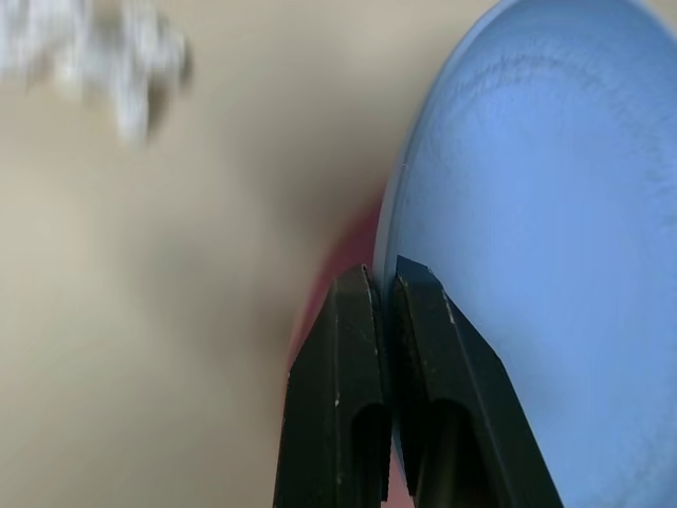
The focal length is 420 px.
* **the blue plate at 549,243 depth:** 14 cm
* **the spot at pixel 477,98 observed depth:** 13 cm
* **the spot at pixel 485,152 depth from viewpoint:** 13 cm
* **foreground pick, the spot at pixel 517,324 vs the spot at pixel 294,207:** The spot at pixel 517,324
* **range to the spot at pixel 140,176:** 15 cm
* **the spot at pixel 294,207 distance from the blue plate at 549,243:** 10 cm
